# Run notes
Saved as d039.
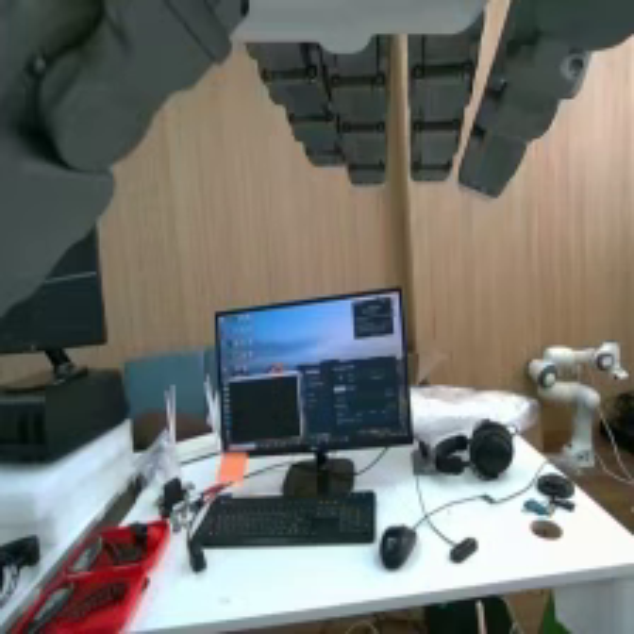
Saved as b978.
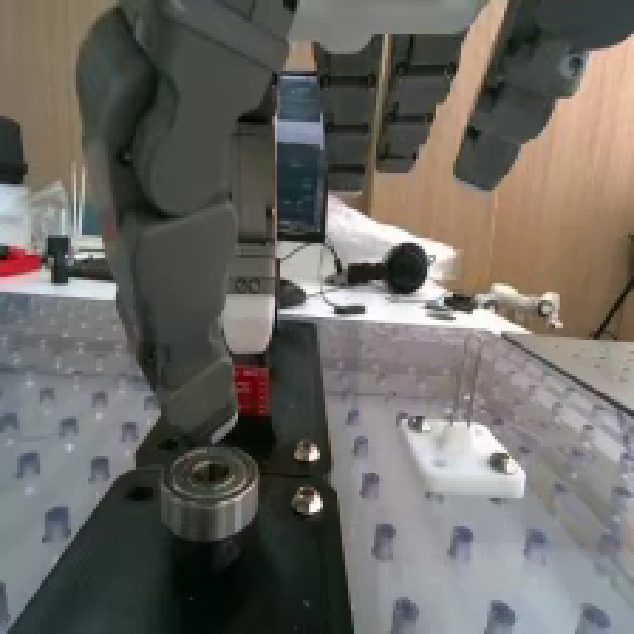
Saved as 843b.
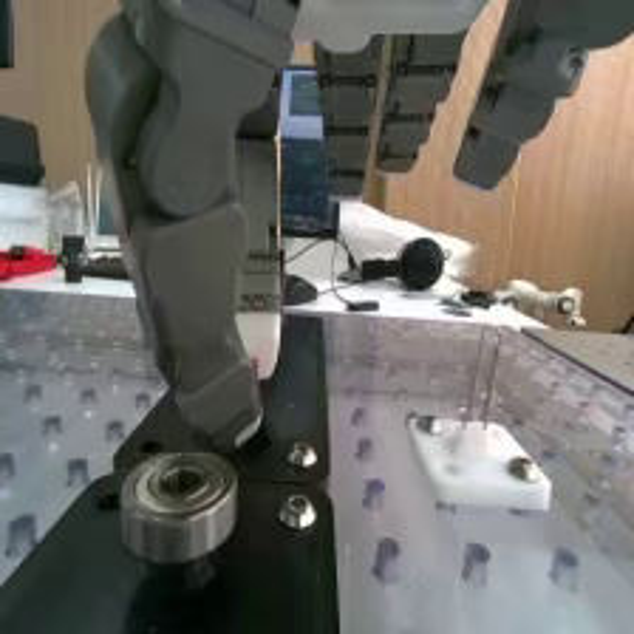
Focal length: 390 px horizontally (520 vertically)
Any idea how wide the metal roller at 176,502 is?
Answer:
2.3 cm.
